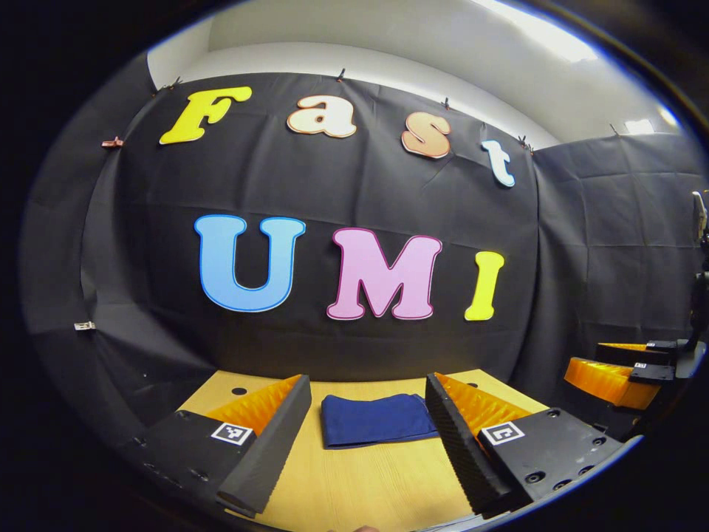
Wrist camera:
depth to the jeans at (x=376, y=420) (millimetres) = 533
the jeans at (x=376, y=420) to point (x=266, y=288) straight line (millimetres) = 540
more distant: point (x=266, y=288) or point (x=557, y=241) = point (x=557, y=241)
